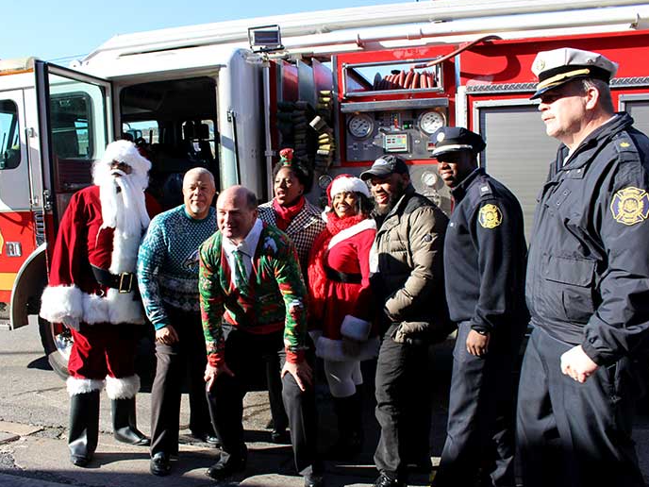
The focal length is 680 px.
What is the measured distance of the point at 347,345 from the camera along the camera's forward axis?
3816mm

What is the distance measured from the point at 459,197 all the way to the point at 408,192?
356mm

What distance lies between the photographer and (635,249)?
6.80ft

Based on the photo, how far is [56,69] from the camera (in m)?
4.79

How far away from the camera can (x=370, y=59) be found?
5.00m

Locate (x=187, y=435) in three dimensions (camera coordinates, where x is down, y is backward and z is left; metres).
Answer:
(1.26, -4.44, 0.90)

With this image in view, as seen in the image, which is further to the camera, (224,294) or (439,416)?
(439,416)

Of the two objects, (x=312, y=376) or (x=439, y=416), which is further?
(x=439, y=416)

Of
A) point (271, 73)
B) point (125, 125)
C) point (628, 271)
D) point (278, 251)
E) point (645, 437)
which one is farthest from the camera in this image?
point (125, 125)

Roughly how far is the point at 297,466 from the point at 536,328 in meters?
1.64

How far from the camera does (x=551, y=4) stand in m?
5.52

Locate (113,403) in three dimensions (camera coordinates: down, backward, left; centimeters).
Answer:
(101, -426, 133)

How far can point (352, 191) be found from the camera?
3.86 meters

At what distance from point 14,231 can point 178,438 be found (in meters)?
2.43

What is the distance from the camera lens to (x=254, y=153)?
5048 mm

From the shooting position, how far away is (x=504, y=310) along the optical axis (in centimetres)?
299

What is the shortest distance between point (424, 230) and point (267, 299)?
93 cm

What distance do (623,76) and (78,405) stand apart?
4.02 metres

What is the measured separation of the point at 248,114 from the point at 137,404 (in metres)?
2.37

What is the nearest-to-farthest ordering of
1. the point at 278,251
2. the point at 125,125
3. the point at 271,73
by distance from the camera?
the point at 278,251 → the point at 271,73 → the point at 125,125

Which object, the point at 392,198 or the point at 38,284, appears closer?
the point at 392,198

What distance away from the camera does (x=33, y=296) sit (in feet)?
18.2

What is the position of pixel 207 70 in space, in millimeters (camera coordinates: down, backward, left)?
(-1265, -4958, 858)
